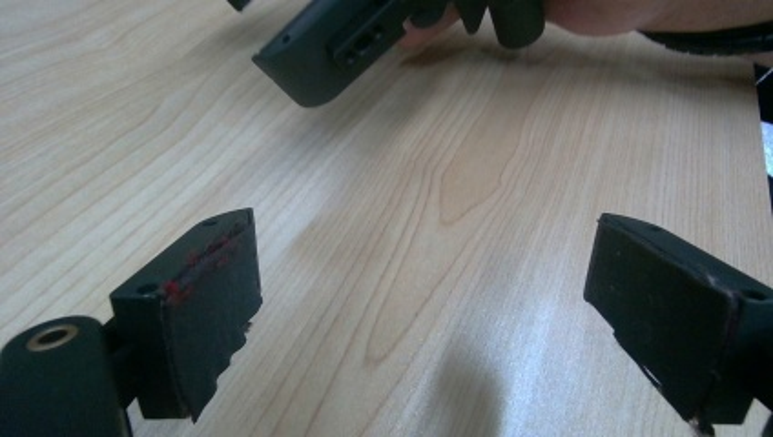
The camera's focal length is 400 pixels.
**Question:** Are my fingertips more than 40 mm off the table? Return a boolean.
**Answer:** false

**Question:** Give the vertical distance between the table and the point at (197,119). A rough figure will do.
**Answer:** around 0 mm

